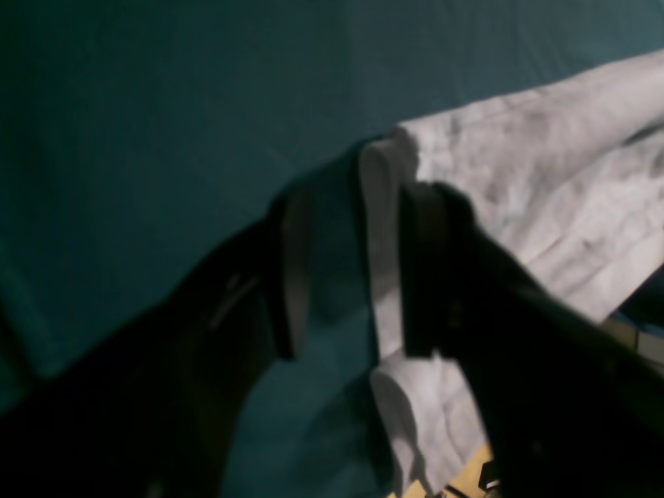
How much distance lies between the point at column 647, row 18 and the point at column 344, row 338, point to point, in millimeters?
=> 379mm
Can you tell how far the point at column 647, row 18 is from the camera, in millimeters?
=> 328mm
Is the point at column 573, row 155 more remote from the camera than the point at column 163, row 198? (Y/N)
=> Y
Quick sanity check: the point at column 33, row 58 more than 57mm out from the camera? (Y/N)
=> Y
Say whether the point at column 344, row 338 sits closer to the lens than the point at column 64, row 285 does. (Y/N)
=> N
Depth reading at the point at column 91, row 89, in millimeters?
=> 138mm
